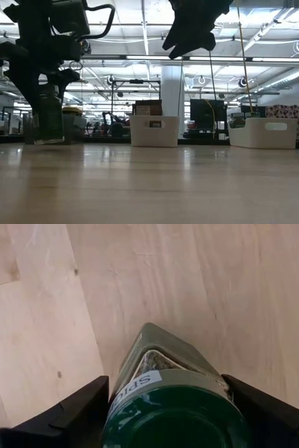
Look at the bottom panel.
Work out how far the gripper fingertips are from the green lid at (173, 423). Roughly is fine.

0.05 m

